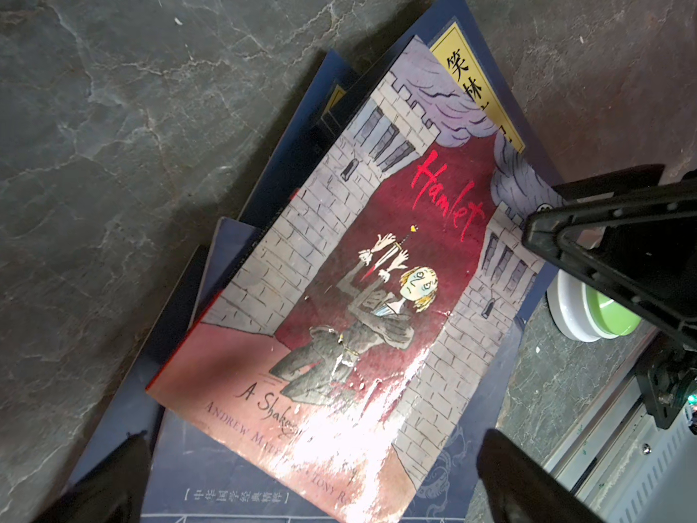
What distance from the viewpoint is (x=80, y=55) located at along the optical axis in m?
0.14

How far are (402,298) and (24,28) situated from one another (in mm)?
200

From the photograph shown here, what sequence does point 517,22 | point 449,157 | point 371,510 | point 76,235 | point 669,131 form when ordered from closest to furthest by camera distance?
point 76,235
point 371,510
point 449,157
point 517,22
point 669,131

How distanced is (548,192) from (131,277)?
0.736 feet

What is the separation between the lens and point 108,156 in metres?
0.14

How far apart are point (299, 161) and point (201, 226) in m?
0.06

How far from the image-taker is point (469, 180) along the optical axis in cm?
18.5

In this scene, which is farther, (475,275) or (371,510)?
(475,275)

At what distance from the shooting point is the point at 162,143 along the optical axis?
0.15m

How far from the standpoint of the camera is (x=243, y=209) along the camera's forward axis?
15.7 cm

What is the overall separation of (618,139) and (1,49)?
45.7cm

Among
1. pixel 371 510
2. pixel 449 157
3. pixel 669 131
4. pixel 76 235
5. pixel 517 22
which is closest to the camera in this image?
pixel 76 235

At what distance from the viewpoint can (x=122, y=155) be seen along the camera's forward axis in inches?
5.63

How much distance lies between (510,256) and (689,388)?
31.7 cm

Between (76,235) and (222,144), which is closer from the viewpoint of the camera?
(76,235)

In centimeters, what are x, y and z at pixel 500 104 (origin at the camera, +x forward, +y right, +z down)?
(23.4, 10.0, -9.8)

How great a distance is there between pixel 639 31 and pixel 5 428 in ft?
1.88

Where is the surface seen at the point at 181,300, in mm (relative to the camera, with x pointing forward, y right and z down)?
(146, -77, 17)

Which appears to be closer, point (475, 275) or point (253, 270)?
point (253, 270)

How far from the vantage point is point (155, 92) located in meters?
0.15

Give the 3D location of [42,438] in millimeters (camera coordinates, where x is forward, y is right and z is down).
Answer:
(127, -128, 69)

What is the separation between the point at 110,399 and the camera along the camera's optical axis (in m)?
0.14

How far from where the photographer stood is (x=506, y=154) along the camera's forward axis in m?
0.19
